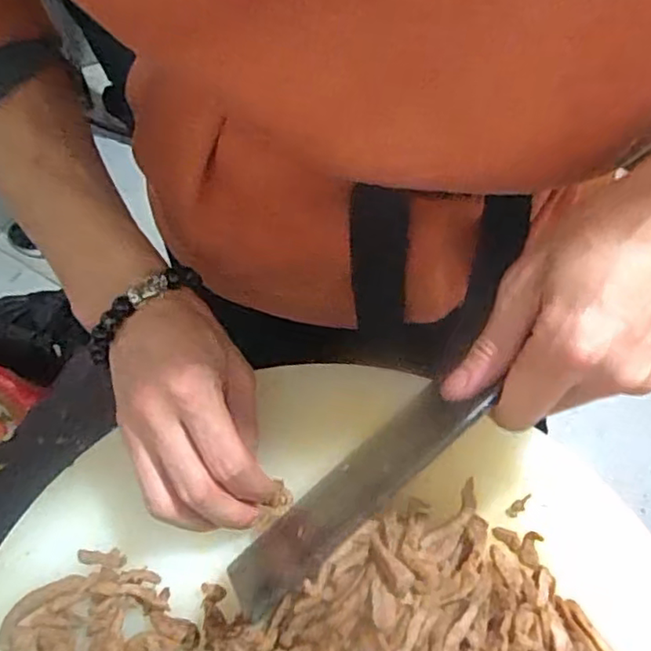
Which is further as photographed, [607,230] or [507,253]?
[507,253]

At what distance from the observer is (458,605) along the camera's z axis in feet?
1.021

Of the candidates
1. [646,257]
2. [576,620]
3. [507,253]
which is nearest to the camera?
[646,257]

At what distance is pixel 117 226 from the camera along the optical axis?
1.135ft

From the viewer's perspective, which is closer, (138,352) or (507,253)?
(138,352)

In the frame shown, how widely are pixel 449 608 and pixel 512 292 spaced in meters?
0.163

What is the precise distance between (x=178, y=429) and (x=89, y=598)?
118 millimetres

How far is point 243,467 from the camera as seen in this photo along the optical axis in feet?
0.998

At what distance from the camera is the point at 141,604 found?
32.4cm

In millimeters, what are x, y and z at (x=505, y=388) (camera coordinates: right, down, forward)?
(78, 29, 275)

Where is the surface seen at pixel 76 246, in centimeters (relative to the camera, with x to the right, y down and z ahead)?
(-13.8, -4.1, 34.1)

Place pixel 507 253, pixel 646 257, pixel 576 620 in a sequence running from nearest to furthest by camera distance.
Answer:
pixel 646 257, pixel 576 620, pixel 507 253

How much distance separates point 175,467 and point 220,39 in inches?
7.49

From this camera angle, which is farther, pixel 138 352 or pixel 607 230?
pixel 138 352

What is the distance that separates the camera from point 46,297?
2.648 feet

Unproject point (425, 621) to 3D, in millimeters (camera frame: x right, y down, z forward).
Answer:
(50, 152, 304)

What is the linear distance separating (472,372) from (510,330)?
0.025 metres

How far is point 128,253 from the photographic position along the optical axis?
13.67 inches

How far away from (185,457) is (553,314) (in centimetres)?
18.2

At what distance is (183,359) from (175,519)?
84mm

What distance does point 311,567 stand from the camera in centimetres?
32.5

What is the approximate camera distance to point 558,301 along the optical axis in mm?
257

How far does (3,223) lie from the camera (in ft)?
4.997
